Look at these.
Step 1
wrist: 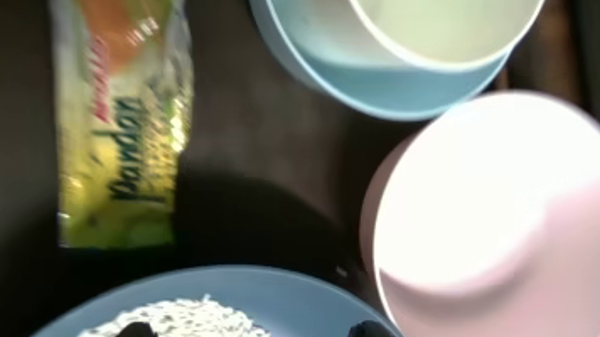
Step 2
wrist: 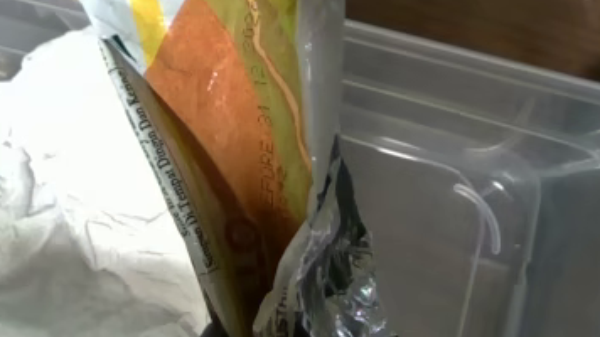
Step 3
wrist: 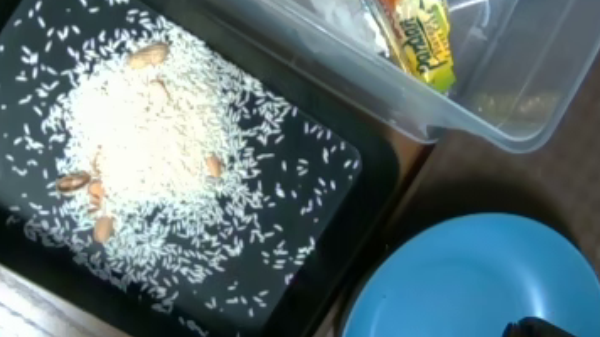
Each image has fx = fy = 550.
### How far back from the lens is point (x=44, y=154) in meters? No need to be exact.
0.33

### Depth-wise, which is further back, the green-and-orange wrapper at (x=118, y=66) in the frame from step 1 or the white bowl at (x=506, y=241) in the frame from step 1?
white bowl

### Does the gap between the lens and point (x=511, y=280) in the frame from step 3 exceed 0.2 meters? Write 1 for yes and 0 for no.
1

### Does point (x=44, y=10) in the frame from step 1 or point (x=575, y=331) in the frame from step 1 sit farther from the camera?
point (x=575, y=331) in the frame from step 1

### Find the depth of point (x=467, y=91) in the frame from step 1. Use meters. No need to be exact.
0.22

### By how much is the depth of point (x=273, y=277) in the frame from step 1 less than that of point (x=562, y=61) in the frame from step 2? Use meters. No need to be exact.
0.04

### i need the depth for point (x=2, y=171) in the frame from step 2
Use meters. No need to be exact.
0.20

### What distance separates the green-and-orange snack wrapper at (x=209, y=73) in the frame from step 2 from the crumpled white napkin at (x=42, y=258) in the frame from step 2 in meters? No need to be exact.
0.15

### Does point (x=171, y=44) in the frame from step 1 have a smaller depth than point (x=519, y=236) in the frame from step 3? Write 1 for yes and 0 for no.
1

